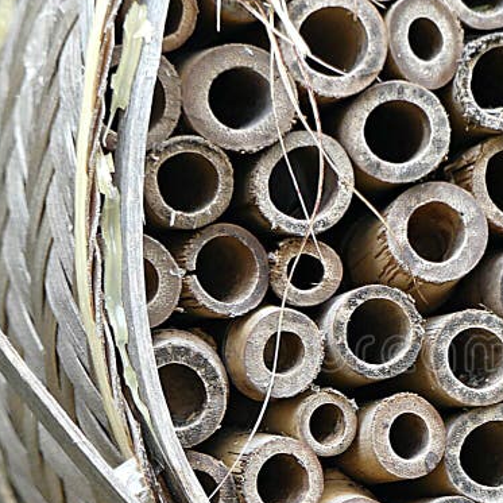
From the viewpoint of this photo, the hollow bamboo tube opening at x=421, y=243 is 22.8 cm away.
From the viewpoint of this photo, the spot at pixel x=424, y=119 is 21.6 cm away.
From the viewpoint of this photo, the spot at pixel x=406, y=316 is 21.5 cm away.
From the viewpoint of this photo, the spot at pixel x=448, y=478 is 21.8 cm away.
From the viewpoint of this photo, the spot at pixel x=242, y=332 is 21.0 cm away.
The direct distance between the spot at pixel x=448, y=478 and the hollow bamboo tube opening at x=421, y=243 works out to 2.7 cm.
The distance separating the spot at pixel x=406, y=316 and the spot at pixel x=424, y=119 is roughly 2.1 cm.
